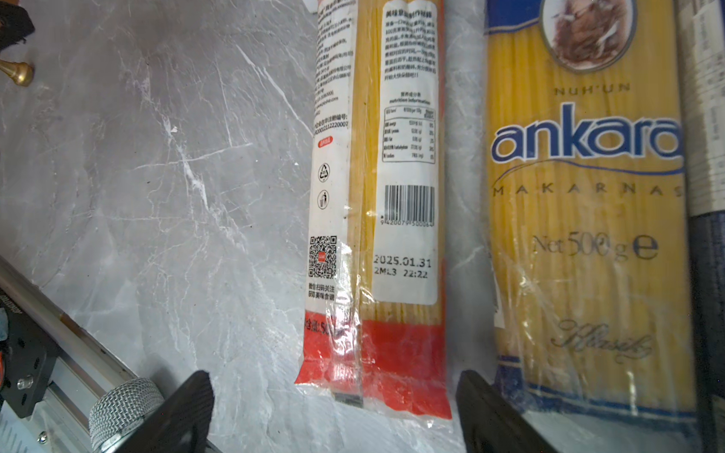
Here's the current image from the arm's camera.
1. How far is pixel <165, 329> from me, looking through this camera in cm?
22.8 cm or so.
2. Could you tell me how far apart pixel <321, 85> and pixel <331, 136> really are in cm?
About 3.7 cm.
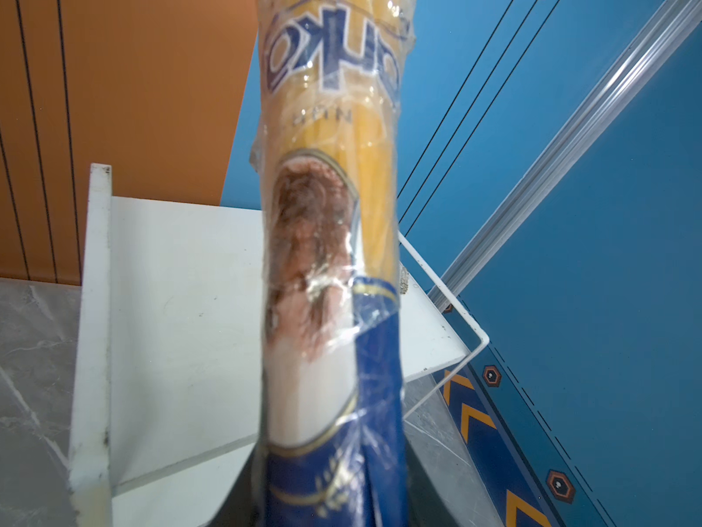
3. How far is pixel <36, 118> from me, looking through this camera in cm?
35.1 cm or so.
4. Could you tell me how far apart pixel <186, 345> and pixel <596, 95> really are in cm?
About 74.8 cm.
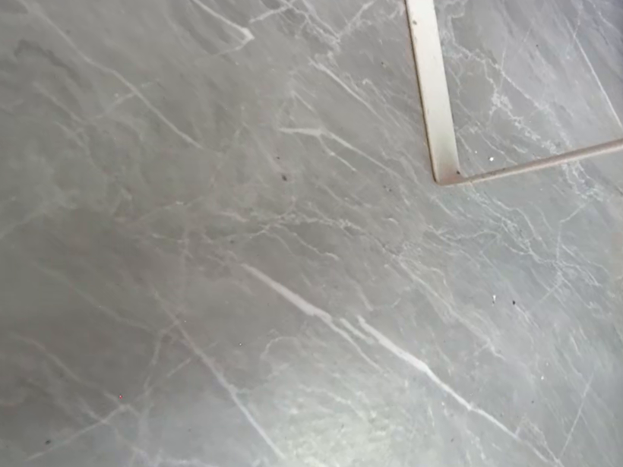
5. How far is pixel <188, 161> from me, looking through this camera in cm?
16.1 cm or so.
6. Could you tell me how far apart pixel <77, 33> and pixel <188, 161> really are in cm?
About 4.0 cm.
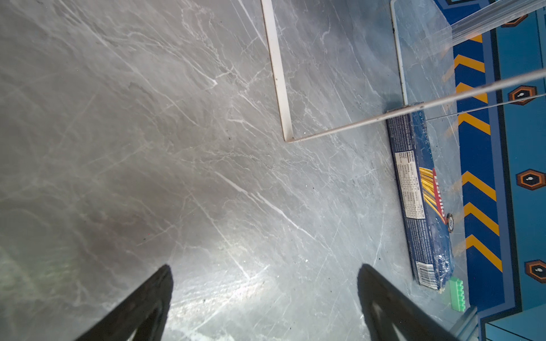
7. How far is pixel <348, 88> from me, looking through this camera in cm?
25.3 cm or so.
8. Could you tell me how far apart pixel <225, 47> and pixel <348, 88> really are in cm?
About 16.9 cm.
